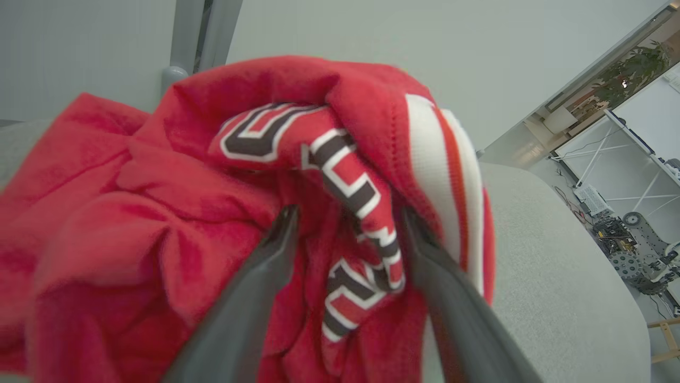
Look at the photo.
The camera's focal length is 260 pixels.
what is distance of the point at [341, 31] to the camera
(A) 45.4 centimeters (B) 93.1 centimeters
A
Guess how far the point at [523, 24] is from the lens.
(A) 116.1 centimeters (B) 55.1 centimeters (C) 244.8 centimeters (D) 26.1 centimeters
B
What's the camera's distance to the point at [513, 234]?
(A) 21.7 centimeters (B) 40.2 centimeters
B
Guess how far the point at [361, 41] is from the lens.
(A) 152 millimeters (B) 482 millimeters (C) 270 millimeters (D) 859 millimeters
B
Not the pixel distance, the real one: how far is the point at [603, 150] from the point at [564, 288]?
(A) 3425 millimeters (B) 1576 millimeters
A
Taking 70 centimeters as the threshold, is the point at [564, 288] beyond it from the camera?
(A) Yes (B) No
B
